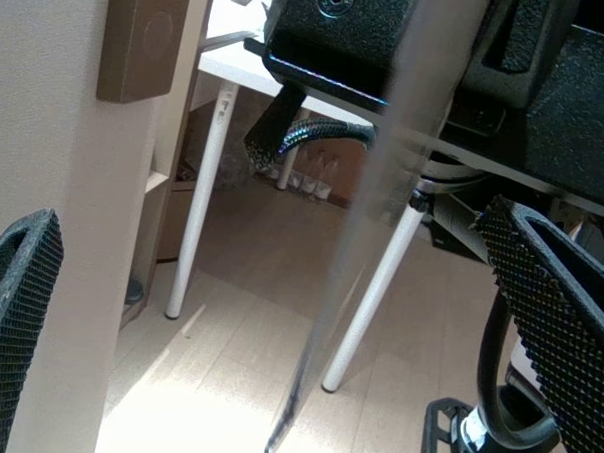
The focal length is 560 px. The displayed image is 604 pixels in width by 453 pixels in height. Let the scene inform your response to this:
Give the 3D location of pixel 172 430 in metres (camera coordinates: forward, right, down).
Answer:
(1.228, -0.289, 0.462)

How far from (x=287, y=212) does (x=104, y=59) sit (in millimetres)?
1883

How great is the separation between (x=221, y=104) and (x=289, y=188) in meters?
1.240

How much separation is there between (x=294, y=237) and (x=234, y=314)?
22.48 inches

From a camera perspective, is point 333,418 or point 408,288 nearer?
point 333,418

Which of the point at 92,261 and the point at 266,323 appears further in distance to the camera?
the point at 266,323

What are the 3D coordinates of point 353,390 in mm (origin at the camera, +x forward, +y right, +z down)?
(1519, 138, 442)

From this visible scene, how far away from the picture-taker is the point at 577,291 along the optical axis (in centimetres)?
9.9

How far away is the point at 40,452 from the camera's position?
584mm

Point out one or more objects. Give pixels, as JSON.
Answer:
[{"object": "sign", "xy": [404, 143]}]

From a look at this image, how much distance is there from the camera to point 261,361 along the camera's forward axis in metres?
1.502

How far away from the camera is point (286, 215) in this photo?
2.251 meters

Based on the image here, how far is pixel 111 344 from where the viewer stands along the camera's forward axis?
617 millimetres

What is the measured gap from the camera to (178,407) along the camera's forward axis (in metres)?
1.288

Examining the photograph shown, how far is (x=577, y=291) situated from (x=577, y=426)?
22 mm

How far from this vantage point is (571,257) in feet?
0.358

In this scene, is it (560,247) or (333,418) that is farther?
(333,418)

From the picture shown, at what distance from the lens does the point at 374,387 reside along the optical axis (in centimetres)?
156.2
